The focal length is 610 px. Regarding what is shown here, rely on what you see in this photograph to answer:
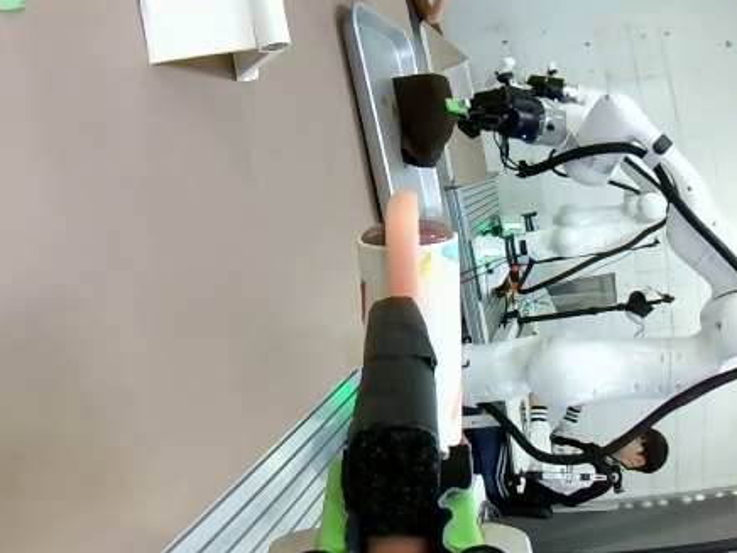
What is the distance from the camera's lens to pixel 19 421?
29.0 centimetres

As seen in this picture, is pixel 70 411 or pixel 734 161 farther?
pixel 734 161

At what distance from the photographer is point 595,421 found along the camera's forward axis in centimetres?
385.7

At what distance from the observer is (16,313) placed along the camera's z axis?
0.30 meters

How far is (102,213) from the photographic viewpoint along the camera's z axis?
0.37 meters

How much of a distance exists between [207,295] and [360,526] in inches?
14.84

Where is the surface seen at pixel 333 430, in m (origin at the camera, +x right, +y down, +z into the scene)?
(-0.036, 0.162, 0.635)

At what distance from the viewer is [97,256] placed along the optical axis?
0.36 metres

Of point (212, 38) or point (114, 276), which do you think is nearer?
point (114, 276)

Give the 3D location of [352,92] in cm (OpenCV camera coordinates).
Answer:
(-2.1, -25.5, 82.5)

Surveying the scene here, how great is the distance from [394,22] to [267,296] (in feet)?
2.19

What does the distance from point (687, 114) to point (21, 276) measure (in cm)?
400.5

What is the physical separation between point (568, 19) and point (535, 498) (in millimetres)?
2906

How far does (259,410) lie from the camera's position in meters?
0.52

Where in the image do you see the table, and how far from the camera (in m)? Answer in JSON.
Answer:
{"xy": [65, 301], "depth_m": 0.335}

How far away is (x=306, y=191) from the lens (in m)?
0.66

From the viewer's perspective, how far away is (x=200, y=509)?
422mm

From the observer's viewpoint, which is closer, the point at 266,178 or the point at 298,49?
the point at 266,178
